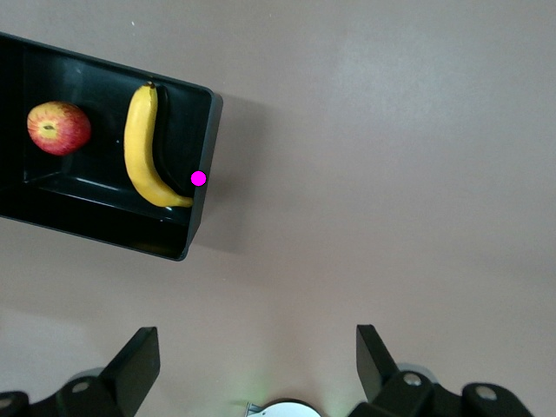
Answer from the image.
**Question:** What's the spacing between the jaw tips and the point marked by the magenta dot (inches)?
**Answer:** 12.0 inches

